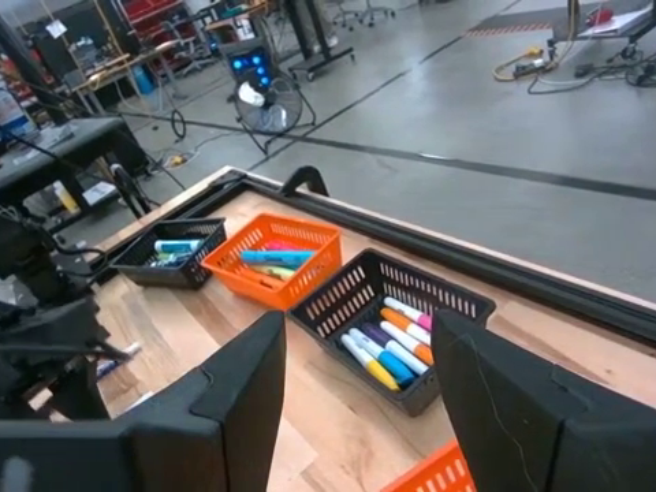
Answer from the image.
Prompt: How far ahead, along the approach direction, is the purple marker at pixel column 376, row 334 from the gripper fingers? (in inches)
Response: 10.5 in.

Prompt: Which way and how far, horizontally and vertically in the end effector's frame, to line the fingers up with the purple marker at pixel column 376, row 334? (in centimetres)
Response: Right: 4.6 cm, then down: 16.7 cm.

